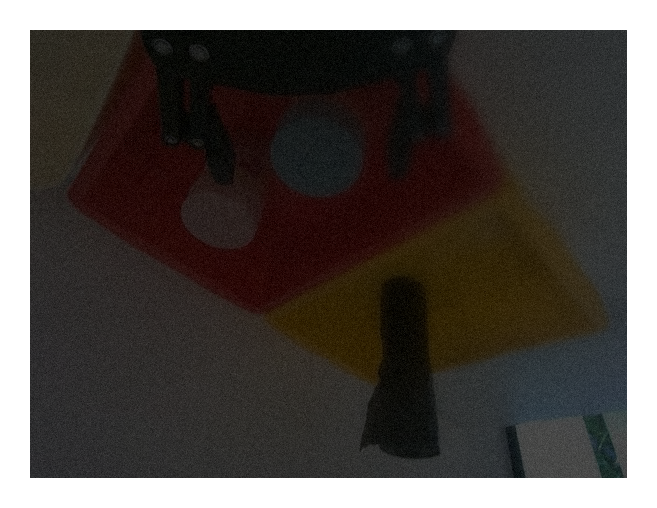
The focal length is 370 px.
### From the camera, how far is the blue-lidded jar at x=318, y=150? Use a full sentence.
Seen from the camera, the blue-lidded jar at x=318, y=150 lies at a depth of 19.1 centimetres.

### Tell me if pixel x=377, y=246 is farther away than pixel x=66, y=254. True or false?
false

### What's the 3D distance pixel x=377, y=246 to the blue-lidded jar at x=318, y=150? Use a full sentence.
As the crow flies, pixel x=377, y=246 to the blue-lidded jar at x=318, y=150 is 9.3 centimetres.

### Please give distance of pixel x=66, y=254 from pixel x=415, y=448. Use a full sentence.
The 3D distance between pixel x=66, y=254 and pixel x=415, y=448 comes to 33.6 centimetres.

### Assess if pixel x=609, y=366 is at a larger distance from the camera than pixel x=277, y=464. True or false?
true

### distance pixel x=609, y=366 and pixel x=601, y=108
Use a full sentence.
As the crow flies, pixel x=609, y=366 to pixel x=601, y=108 is 37.4 centimetres.

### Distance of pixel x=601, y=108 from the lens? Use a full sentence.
The estimated depth of pixel x=601, y=108 from the camera is 23.9 centimetres.

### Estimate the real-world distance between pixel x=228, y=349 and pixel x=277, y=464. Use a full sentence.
The real-world distance between pixel x=228, y=349 and pixel x=277, y=464 is approximately 12.8 centimetres.

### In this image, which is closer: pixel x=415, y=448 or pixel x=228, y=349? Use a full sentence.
Of pixel x=415, y=448 and pixel x=228, y=349, the one in front from the camera's view is pixel x=415, y=448.

